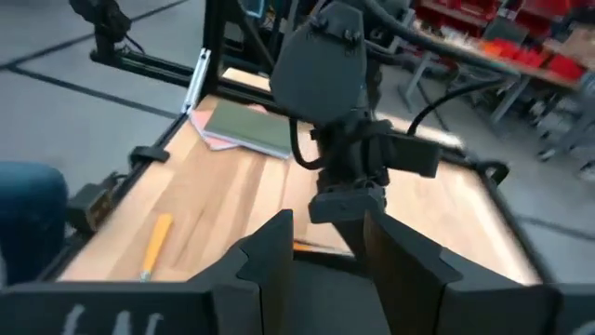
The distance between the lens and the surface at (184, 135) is 58.1cm.
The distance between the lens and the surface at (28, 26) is 260.6cm.
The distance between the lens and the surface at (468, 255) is 53.0cm.
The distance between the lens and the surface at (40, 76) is 210.0cm.
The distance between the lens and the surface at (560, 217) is 229.2cm.
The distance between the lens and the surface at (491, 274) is 6.1cm.
